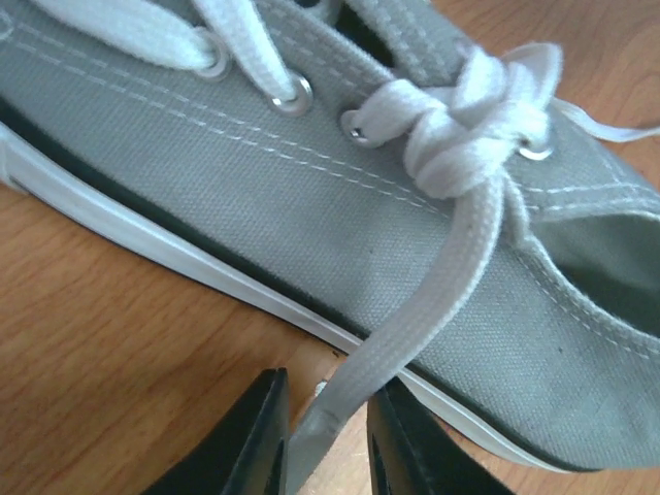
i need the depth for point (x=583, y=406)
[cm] 9.7 centimeters.
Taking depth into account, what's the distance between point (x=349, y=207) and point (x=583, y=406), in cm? 7.6 centimeters.
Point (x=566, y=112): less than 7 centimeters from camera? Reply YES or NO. NO.
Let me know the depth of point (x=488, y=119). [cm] 6.1 centimeters.
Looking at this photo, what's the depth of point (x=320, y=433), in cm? 8.8 centimeters.
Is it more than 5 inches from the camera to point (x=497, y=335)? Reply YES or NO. NO.
